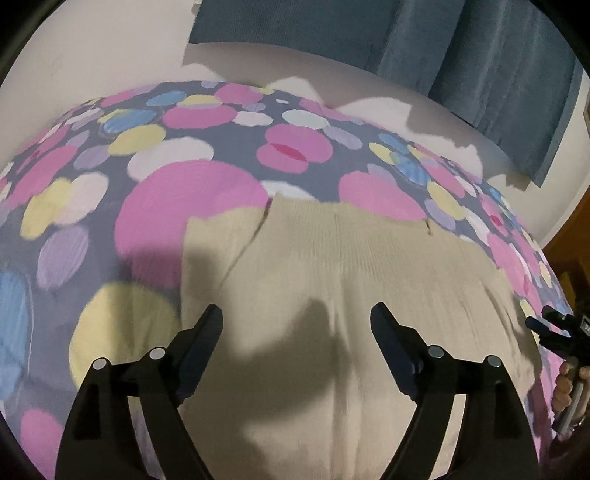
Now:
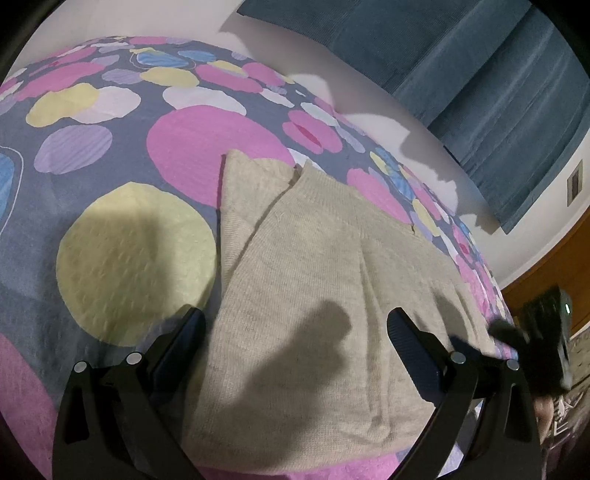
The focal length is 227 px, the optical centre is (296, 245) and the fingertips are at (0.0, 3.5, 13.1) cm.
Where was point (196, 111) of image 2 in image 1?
[159, 176]
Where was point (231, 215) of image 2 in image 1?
[189, 296]
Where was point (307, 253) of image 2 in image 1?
[271, 320]
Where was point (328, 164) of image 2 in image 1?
[314, 181]
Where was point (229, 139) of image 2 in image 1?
[195, 197]
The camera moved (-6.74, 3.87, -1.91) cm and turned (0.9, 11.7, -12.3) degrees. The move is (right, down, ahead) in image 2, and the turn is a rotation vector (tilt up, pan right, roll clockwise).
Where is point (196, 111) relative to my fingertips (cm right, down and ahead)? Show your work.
Same point in image 1: (159, 176)
Lens distortion: significant, but it mostly cancels in the depth
Without the rotation = (159, 176) rotated by (-0.9, -11.7, 12.3) degrees = (109, 132)
Disparity in x = 109 - 196 = -87 px
Pixels from centre = 109 - 296 = -187 px
Depth = (focal length * move right - pixels from centre * move ahead) / disparity = (227 * (-6.74) - (-187) * (-1.91)) / (-87) = (-1529.98 - 357.17) / (-87) = -1887.15 / (-87) = 21.7 cm
Right of the camera ~ -11.9 cm
Down from the camera ~ -16.0 cm
Offset = (right, down, depth) - fingertips = (-11.9, -16.0, 21.7) - (0.0, 3.5, 13.1) = (-11.9, -19.5, 8.6) cm
Between the fingers? no
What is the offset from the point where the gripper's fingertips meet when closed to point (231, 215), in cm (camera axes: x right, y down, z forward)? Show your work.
Same point in image 1: (189, 296)
Lens distortion: too large to triangulate
Depth by eye ~ 14.0 cm
Right of the camera ~ -4.1 cm
Down from the camera ~ -2.0 cm
Offset = (right, down, depth) - fingertips = (-4.1, -2.0, 14.0) - (0.0, 3.5, 13.1) = (-4.1, -5.5, 0.9) cm
Between the fingers? no
